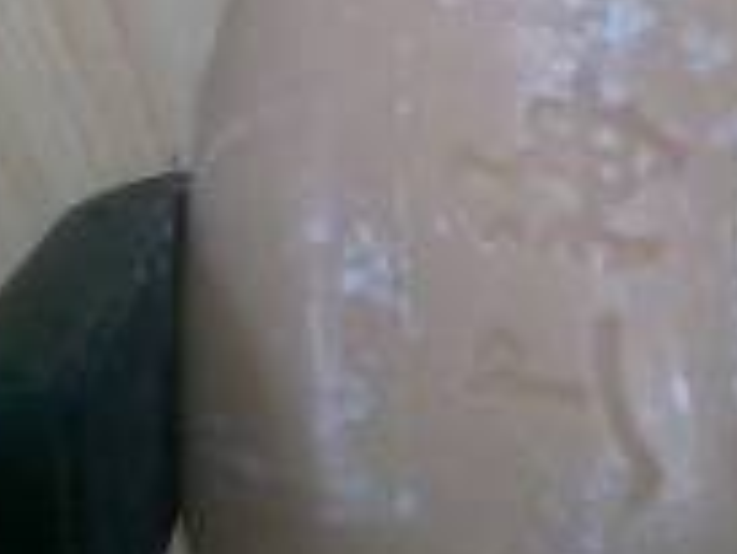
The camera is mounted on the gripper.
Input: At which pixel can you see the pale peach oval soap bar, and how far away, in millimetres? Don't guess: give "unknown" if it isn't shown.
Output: 551,336, 76 mm
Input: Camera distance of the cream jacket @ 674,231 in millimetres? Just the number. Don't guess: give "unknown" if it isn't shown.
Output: unknown
